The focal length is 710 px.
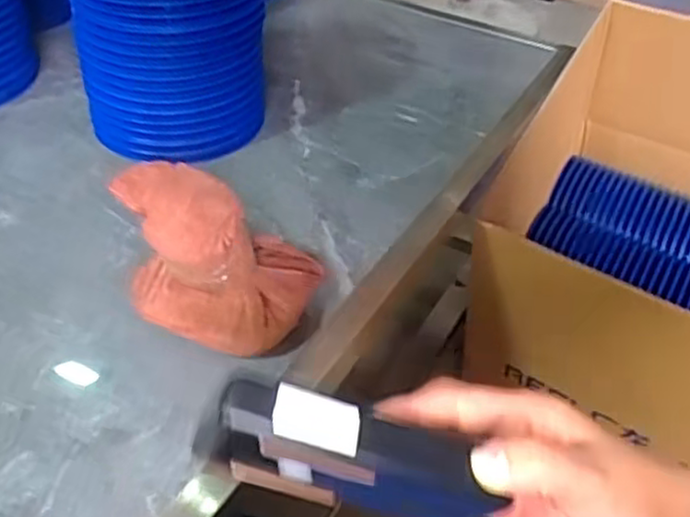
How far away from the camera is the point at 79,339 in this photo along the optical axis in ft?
1.663

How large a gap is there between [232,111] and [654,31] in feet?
1.990

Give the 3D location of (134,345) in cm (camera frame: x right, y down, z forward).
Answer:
(-14.8, 5.9, 50.2)

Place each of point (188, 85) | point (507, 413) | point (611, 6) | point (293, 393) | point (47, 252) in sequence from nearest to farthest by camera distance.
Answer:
1. point (293, 393)
2. point (507, 413)
3. point (47, 252)
4. point (188, 85)
5. point (611, 6)

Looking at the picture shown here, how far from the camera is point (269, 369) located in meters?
0.500

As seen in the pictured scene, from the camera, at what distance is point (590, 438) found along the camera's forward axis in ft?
1.094

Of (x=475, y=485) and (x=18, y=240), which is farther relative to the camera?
(x=18, y=240)

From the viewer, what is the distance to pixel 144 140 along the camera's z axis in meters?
0.666

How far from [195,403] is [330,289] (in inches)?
5.69

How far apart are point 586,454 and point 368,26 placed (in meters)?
0.723

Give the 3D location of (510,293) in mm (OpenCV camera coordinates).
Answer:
(183, 37, 805)

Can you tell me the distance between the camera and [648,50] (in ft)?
3.143

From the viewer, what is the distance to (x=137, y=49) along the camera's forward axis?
1.968 ft

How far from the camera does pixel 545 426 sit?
339mm

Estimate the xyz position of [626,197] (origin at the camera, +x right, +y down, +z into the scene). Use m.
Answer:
(0.408, -0.091, 1.045)

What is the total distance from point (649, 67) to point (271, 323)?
74.8cm

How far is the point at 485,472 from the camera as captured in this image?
1.022ft

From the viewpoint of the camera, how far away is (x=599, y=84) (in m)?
1.018

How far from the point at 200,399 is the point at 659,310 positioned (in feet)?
1.357

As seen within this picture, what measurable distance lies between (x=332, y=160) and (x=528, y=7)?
5.930ft

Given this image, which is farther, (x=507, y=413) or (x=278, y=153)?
(x=278, y=153)

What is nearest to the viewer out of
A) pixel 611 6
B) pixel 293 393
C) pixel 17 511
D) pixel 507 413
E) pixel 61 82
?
pixel 293 393

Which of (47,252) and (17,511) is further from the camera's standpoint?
(47,252)
